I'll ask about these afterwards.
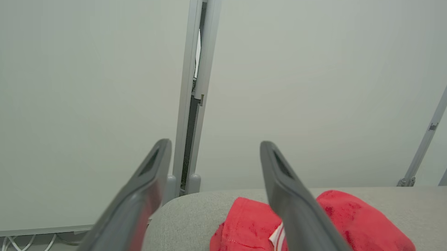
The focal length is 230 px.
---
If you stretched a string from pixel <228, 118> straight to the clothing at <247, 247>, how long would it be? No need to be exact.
approximately 47 cm
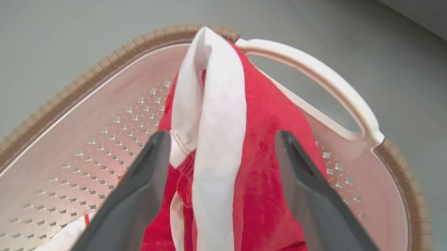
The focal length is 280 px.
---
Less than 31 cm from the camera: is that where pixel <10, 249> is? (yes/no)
yes
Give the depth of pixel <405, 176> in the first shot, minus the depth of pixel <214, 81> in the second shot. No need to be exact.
99 cm
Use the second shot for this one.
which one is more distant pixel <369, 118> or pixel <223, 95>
pixel <369, 118>
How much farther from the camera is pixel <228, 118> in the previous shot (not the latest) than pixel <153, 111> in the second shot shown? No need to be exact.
44 cm
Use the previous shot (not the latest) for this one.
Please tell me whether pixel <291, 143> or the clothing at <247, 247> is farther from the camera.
pixel <291, 143>
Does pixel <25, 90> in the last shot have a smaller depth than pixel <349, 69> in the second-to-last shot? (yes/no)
yes
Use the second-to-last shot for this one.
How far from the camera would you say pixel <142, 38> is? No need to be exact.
approximately 54 cm
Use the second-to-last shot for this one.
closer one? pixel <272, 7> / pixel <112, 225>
pixel <112, 225>
